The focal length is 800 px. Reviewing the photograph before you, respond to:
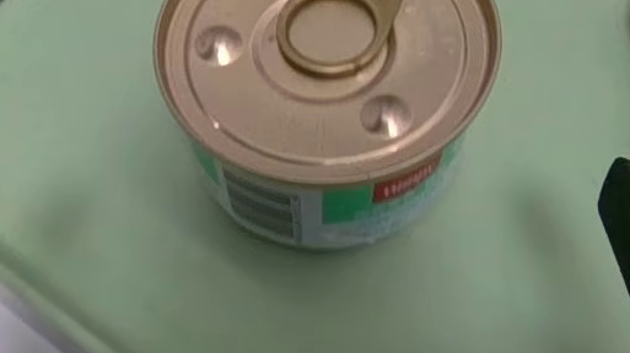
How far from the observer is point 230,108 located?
0.15 meters

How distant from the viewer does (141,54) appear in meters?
0.20

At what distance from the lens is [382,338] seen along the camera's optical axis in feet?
0.55

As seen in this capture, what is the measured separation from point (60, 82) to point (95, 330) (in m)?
0.07

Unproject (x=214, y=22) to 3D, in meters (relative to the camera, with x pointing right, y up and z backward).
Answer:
(-0.020, 0.031, -0.160)

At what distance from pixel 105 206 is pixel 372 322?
0.07 meters

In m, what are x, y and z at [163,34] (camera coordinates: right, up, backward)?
(-0.030, 0.028, -0.158)

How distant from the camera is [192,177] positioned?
7.29 inches

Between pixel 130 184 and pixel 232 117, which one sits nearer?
pixel 232 117

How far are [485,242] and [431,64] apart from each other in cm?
4.3

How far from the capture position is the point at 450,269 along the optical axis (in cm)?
17.3

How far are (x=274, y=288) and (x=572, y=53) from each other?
3.59 inches

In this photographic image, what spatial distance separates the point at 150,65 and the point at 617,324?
123mm

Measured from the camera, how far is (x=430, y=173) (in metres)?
0.15

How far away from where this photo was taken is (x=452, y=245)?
17.5 cm

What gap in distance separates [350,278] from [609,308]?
0.05m

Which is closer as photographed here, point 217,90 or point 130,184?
point 217,90

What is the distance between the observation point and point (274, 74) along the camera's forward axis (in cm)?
15.5

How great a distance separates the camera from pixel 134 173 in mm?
186

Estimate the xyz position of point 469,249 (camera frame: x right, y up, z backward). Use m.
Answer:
(0.033, -0.016, -0.175)
